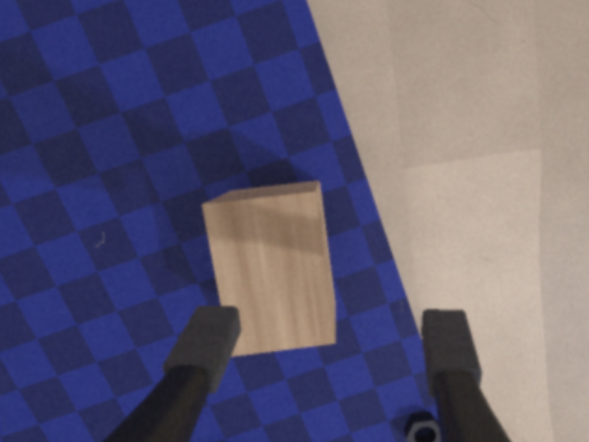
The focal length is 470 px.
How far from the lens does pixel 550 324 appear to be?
0.551 feet

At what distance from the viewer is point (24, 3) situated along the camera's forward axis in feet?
0.540

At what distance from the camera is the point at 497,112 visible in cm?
15.8

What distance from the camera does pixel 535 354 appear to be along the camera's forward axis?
0.560 feet

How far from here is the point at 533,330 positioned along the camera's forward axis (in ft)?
0.555

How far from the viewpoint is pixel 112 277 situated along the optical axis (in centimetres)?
17.7

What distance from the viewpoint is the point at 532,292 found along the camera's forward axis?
0.167 metres

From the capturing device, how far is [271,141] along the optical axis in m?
0.165
